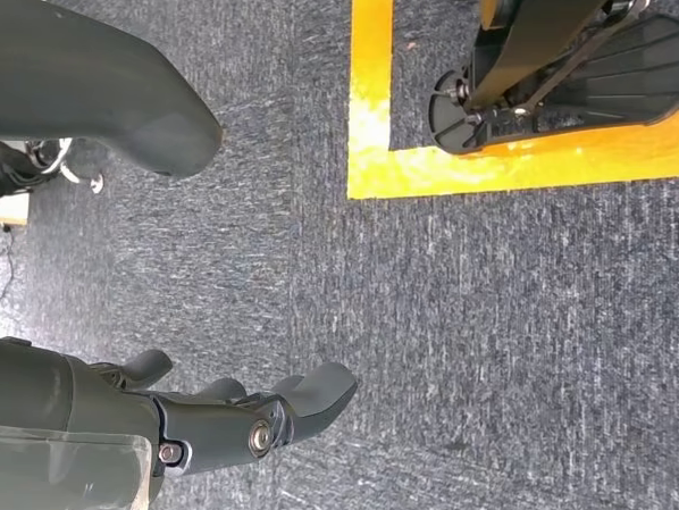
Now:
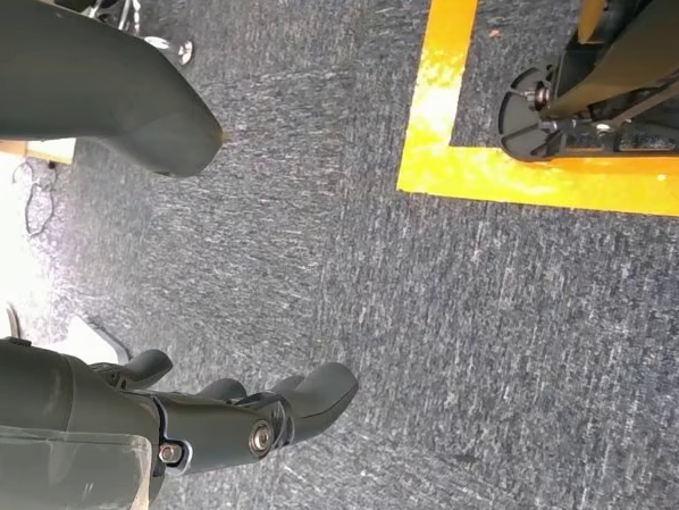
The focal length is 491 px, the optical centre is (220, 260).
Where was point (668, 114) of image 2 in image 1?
[571, 93]
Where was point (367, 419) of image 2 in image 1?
[355, 426]
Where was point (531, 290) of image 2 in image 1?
[487, 271]
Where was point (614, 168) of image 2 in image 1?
[538, 148]
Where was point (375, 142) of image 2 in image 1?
[320, 158]
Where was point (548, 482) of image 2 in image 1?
[536, 453]
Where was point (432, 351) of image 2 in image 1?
[406, 347]
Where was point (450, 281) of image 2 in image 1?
[411, 276]
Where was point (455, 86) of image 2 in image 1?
[385, 97]
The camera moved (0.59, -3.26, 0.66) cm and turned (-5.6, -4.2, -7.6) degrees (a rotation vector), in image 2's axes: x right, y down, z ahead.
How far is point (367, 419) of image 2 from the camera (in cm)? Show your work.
Same point in image 1: (355, 426)
Lens distortion: small
Corrected for the turn = (355, 426) rotated by (5.6, 4.2, 7.6) degrees = (370, 396)
Disparity in y = 396 - 419 = -23 px
Pixels from centre = 396 - 260 = 136 px
Depth = (focal length * move down - pixels from centre * move ahead) / disparity = (491 * (-3.26) - 136 * 0.66) / (-23) = (-1600.66 - 89.76) / (-23) = -1690.42 / (-23) = 73.5 cm
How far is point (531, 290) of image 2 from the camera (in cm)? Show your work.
Same point in image 1: (487, 271)
Lens distortion: small
Corrected for the turn = (487, 271) rotated by (5.6, 4.2, 7.6) degrees = (534, 262)
Disparity in y = 262 - 290 = -28 px
Pixels from centre = 262 - 260 = 2 px
Depth = (focal length * move down - pixels from centre * move ahead) / disparity = (491 * (-3.26) - 2 * 0.66) / (-28) = (-1600.66 - 1.32) / (-28) = -1601.98 / (-28) = 57.2 cm
